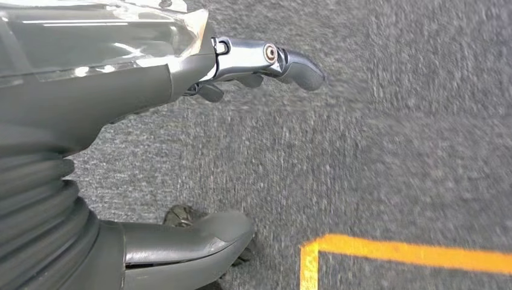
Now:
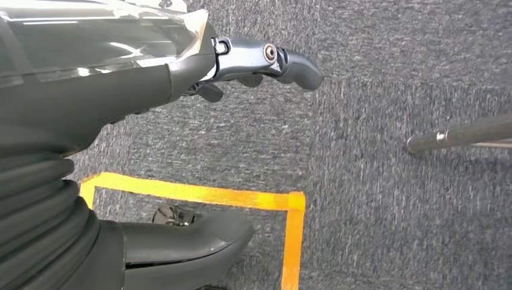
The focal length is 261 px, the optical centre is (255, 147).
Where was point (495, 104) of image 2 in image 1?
out of view
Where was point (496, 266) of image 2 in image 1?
out of view
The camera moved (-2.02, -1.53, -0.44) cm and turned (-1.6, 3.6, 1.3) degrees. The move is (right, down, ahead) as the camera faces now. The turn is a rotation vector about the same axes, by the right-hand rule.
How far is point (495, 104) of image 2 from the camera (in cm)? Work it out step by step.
In image 1: out of view, so can't triangulate
Depth ≈ 43.8 cm
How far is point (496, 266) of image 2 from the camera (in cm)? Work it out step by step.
In image 1: out of view, so can't triangulate
Depth ≈ 44.9 cm
